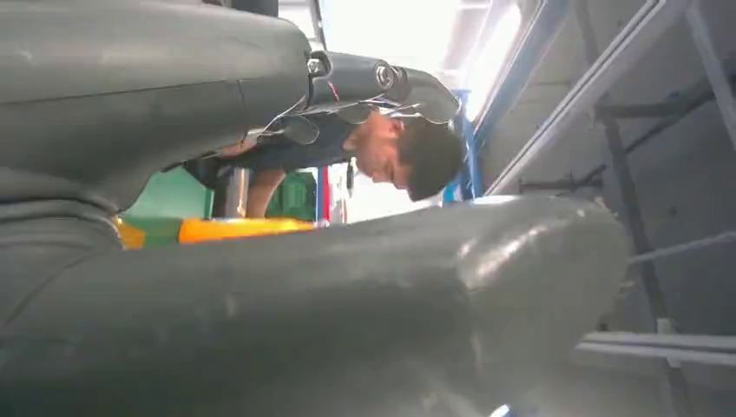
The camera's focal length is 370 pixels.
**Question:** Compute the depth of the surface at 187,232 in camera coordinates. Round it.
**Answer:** 75cm

